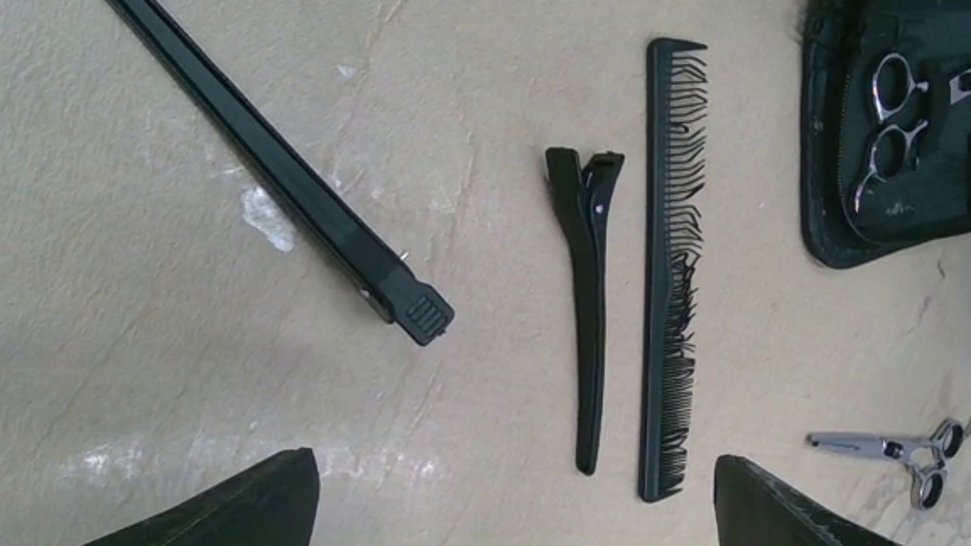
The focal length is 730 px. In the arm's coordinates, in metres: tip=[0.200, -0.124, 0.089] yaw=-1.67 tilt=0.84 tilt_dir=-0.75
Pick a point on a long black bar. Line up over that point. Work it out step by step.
Long black bar: at (264, 146)
Spot straight below the gripper: (365, 382)
Gap right in the picture: about -0.027 m
Gap up in the picture: about 0.065 m
Picture right, in the arm's axes = (cos(yaw), sin(yaw)) = (cos(-1.67), sin(-1.67)) = (-0.099, -0.995)
Picture up, in the arm's axes = (-sin(yaw), cos(yaw)) = (0.995, -0.099)
Move = gap right * picture right + gap up * picture up = -0.027 * (-0.099, -0.995) + 0.065 * (0.995, -0.099) = (0.067, 0.020) m
Goal = tip + move = (0.200, -0.124) + (0.067, 0.020) = (0.267, -0.104) m
Distance to move = sqrt(0.067^2 + 0.020^2) = 0.070 m
Lined up before the move (within 0.02 m)? 0.070 >= 0.02, so no
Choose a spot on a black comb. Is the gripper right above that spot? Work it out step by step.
Black comb: at (669, 273)
Spot straight below the gripper: (365, 382)
Gap right in the picture: about 0.115 m
Gap up in the picture: about 0.027 m
Picture right, in the arm's axes = (cos(yaw), sin(yaw)) = (cos(-1.67), sin(-1.67)) = (-0.099, -0.995)
Picture up, in the arm's axes = (-sin(yaw), cos(yaw)) = (0.995, -0.099)
Move = gap right * picture right + gap up * picture up = 0.115 * (-0.099, -0.995) + 0.027 * (0.995, -0.099) = (0.015, -0.117) m
Goal = tip + move = (0.200, -0.124) + (0.015, -0.117) = (0.215, -0.241) m
Distance to move = sqrt(0.015^2 + (-0.117)^2) = 0.118 m
Lined up (within 0.02 m)? 0.118 >= 0.02, so no
